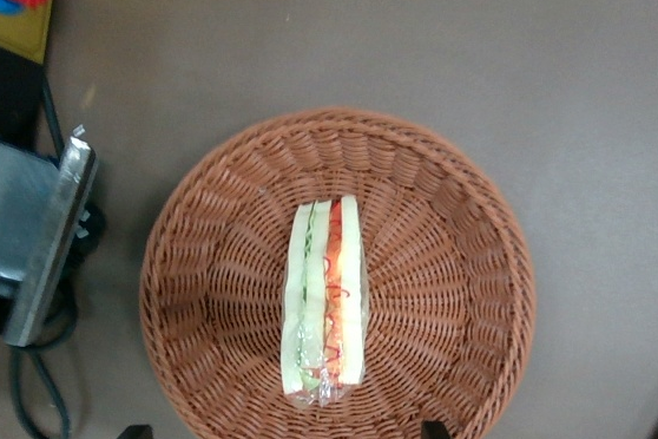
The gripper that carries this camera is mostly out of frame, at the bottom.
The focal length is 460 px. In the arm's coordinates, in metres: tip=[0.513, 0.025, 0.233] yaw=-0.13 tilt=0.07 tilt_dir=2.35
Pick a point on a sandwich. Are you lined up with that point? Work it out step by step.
Sandwich: pixel (326, 308)
Where the gripper would land: (336, 345)
Offset right in the picture ≈ -0.008 m
Offset up in the picture ≈ 0.019 m
Picture right, in the arm's axes = (cos(yaw), sin(yaw)) = (cos(-0.13), sin(-0.13)) = (0.992, -0.130)
Picture up, in the arm's axes = (-sin(yaw), cos(yaw)) = (0.130, 0.992)
Move = offset right × picture right + offset up × picture up = -0.008 × (0.992, -0.130) + 0.019 × (0.130, 0.992) = (-0.005, 0.020) m
Target = tip + move = (0.513, 0.025) + (-0.005, 0.020) = (0.508, 0.045) m
Length of the move = √((-0.005)² + 0.020²) = 0.021 m
Lined up (within 0.02 m)? 0.021 ≥ 0.02, so no
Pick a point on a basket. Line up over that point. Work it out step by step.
Basket: pixel (203, 310)
Where the gripper would land: (336, 345)
Offset right in the picture ≈ -0.120 m
Offset up in the picture ≈ 0.001 m
Picture right, in the arm's axes = (cos(yaw), sin(yaw)) = (cos(-0.13), sin(-0.13)) = (0.992, -0.130)
Picture up, in the arm's axes = (-sin(yaw), cos(yaw)) = (0.130, 0.992)
Move = offset right × picture right + offset up × picture up = -0.120 × (0.992, -0.130) + 0.001 × (0.130, 0.992) = (-0.119, 0.017) m
Target = tip + move = (0.513, 0.025) + (-0.119, 0.017) = (0.394, 0.042) m
Length of the move = √((-0.119)² + 0.017²) = 0.120 m
Lined up already (within 0.02 m)? 0.120 ≥ 0.02, so no
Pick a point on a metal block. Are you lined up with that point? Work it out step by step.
Metal block: pixel (38, 246)
Where the gripper would land: (336, 345)
Offset right in the picture ≈ -0.209 m
Offset up in the picture ≈ 0.060 m
Picture right, in the arm's axes = (cos(yaw), sin(yaw)) = (cos(-0.13), sin(-0.13)) = (0.992, -0.130)
Picture up, in the arm's axes = (-sin(yaw), cos(yaw)) = (0.130, 0.992)
Move = offset right × picture right + offset up × picture up = -0.209 × (0.992, -0.130) + 0.060 × (0.130, 0.992) = (-0.200, 0.087) m
Target = tip + move = (0.513, 0.025) + (-0.200, 0.087) = (0.313, 0.112) m
Length of the move = √((-0.200)² + 0.087²) = 0.218 m
Lined up (within 0.02 m)? 0.218 ≥ 0.02, so no
